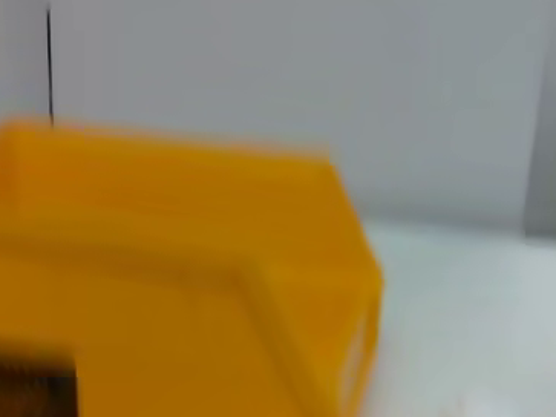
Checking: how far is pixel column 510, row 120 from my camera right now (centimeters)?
77.1
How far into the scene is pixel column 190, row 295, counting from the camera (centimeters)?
38.0
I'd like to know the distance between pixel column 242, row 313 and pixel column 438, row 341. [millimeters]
257
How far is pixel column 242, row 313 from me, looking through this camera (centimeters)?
37.9
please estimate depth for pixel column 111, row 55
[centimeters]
83.0
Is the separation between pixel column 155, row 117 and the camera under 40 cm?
nope
